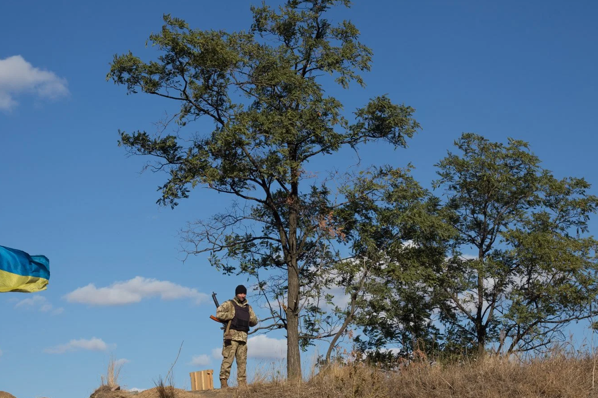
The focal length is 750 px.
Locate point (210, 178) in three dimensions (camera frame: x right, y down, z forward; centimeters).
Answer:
(-246, -58, 2064)

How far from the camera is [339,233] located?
22.9m

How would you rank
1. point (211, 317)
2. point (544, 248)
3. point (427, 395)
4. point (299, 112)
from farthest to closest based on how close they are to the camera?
point (544, 248) > point (299, 112) > point (211, 317) > point (427, 395)

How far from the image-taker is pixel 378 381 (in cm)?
892

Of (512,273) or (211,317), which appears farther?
(512,273)

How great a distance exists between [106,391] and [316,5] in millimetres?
14007

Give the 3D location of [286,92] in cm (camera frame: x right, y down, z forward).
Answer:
(-38, -320, 2226)

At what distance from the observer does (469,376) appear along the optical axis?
46.2 ft

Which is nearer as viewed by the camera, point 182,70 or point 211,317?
point 211,317

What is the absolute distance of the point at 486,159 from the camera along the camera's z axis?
97.2 feet

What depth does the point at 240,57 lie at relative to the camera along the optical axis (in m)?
21.8

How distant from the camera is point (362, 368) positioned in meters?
11.6

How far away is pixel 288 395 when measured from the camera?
46.0 feet

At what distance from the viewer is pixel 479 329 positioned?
28.8 metres

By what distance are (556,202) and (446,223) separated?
26.1 ft

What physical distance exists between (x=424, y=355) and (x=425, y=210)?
832 centimetres

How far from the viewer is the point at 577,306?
27743 mm

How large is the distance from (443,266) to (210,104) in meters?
11.7

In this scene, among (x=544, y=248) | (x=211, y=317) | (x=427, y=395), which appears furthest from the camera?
(x=544, y=248)

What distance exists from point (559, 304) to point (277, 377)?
15515 mm

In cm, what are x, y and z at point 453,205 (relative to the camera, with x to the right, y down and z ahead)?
(624, 27, 3022)

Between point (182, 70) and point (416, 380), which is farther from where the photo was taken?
point (182, 70)

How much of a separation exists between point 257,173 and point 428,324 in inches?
418
